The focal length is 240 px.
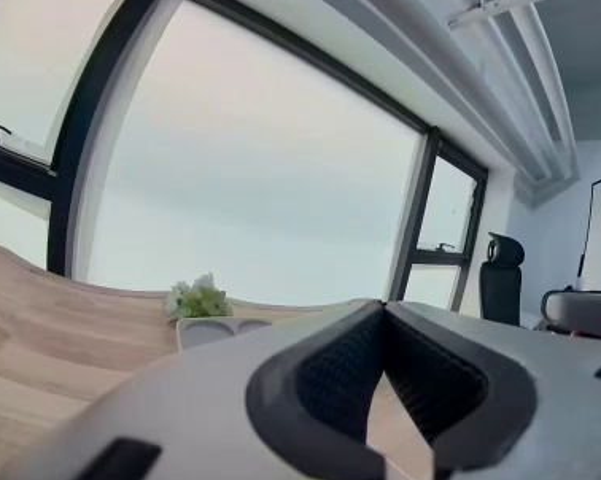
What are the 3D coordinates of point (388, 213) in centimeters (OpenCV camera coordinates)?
(51.6, -14.6, 135.0)

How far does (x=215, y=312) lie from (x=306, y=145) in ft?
2.566

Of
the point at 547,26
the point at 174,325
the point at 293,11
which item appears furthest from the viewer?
the point at 547,26

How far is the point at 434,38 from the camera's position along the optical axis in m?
0.735

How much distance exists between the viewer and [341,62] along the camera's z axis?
927 mm

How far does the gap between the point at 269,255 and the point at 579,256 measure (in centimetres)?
286.8

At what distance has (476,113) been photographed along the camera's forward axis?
1.059 meters

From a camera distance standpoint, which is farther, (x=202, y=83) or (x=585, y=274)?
(x=585, y=274)

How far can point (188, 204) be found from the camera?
0.935 meters

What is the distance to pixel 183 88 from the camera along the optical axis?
2.616 feet

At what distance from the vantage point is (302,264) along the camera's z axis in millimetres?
1202

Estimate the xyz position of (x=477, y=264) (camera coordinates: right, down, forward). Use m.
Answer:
(1.465, 0.277, 1.691)

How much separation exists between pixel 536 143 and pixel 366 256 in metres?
1.698

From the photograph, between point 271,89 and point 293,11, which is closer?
point 293,11

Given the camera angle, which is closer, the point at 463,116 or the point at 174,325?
the point at 174,325

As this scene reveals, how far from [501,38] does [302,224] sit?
126.8 cm

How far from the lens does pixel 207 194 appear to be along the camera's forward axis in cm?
95.1

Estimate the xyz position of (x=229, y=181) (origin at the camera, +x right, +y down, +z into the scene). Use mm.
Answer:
(-289, -223, 970)

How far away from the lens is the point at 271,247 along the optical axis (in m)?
1.115

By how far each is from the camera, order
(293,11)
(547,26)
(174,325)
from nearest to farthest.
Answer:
(174,325)
(293,11)
(547,26)

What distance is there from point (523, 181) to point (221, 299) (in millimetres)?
2620

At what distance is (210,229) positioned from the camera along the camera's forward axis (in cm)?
99.3

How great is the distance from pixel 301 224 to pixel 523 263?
2571 mm
